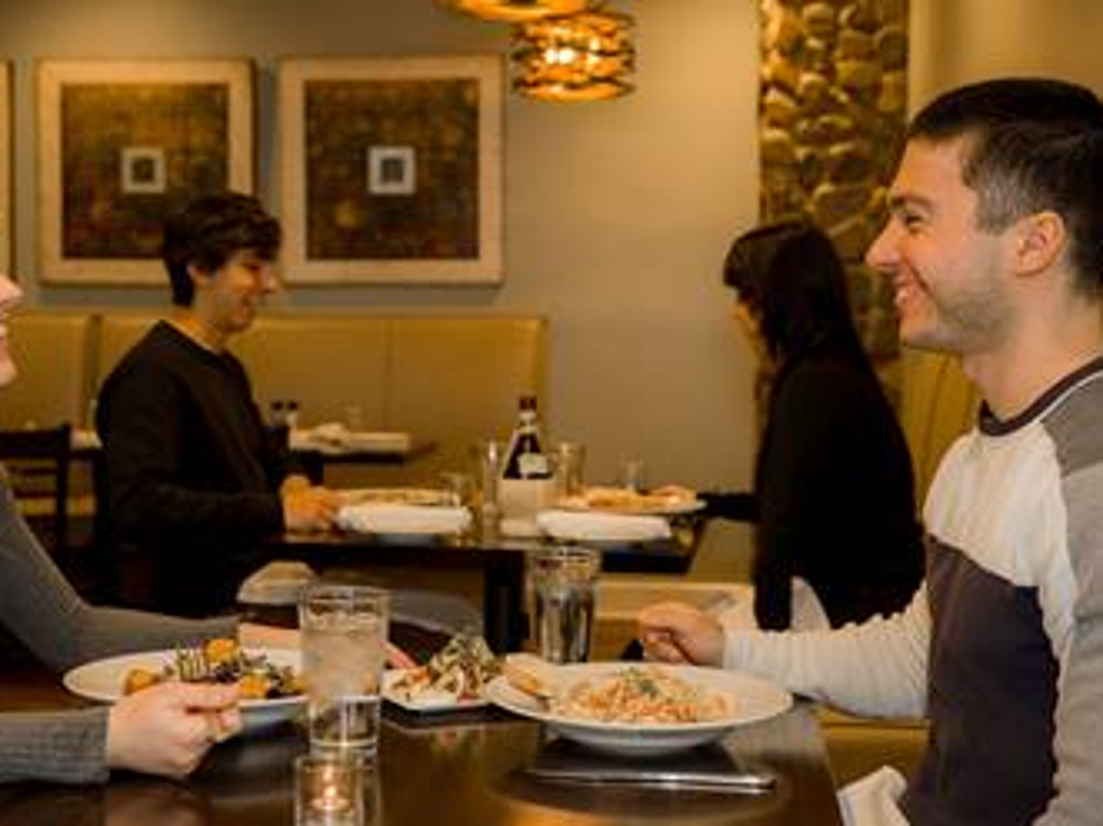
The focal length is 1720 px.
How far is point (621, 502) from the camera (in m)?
3.583
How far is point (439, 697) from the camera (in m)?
1.725
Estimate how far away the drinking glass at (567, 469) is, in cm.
381.3
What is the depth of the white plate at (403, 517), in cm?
322.9
